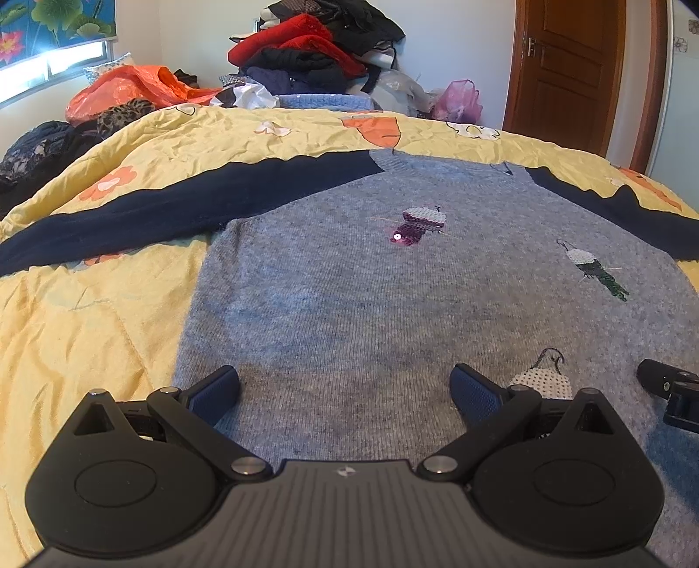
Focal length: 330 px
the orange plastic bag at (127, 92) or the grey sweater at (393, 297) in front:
the grey sweater
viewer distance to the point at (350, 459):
0.112 m
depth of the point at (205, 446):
0.066 m
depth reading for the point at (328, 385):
0.138 m
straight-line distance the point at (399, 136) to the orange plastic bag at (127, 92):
0.699 m
